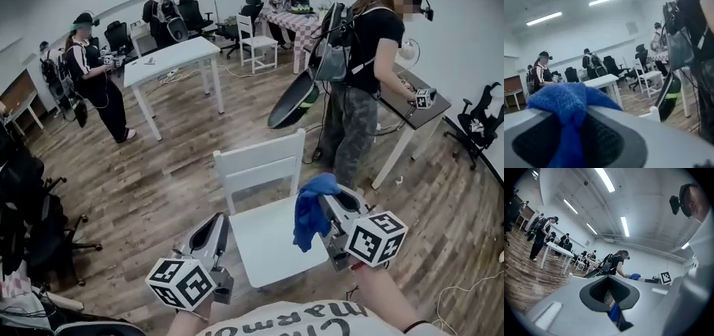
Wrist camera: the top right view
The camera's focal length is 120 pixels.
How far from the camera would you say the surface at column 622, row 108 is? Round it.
269cm.
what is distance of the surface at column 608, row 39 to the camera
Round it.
493cm.
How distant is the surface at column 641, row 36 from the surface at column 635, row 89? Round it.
285cm.
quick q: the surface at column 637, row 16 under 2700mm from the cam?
Nope.
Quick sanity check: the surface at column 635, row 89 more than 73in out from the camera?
Yep.
